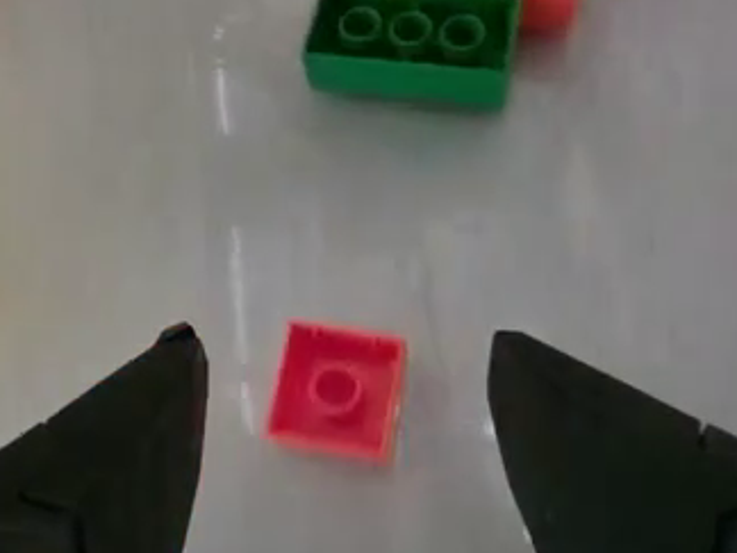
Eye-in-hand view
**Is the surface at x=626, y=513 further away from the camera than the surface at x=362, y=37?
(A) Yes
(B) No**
B

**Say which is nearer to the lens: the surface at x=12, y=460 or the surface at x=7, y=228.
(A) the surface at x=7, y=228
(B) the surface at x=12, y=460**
B

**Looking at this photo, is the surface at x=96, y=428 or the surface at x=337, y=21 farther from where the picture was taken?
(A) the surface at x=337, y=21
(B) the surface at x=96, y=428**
A

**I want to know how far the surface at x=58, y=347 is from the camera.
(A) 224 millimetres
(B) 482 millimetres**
A

